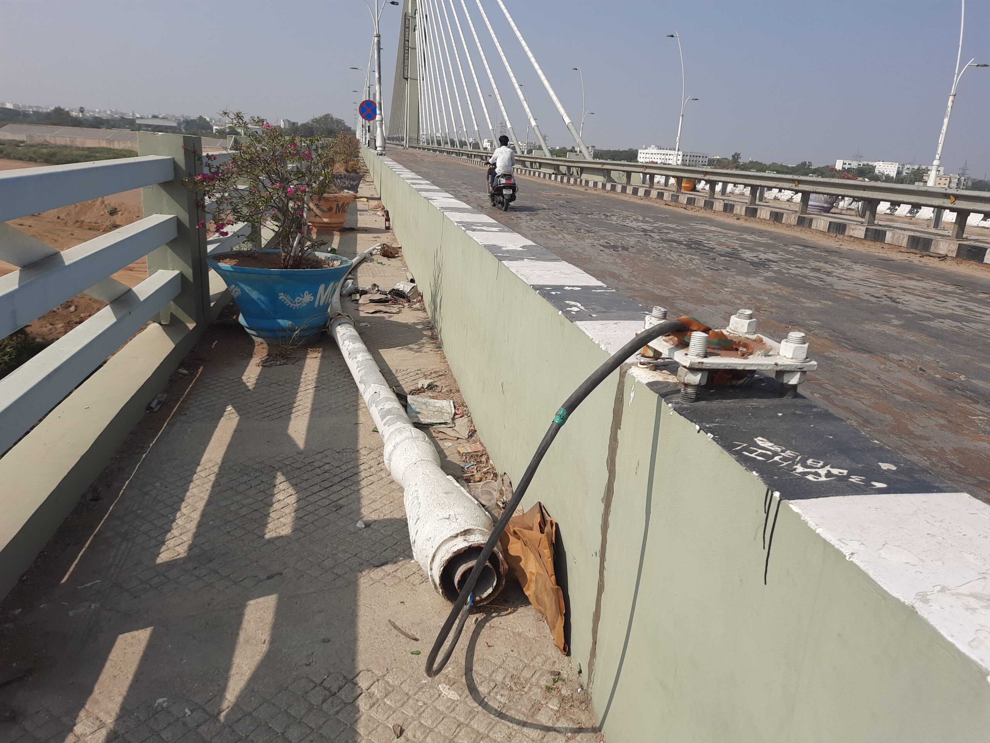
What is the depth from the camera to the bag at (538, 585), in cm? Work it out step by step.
Edges: (541, 504), (556, 646)
Physical span across the line of sight ≈ 43.5 cm
Span in the image = sqrt((556 - 541)^2 + (646 - 504)^2) = 143 px
Focal length ≈ 690 px
Depth = focal length * physical span / span in the image = 690 * 43.5 / 143 = 209.9 cm
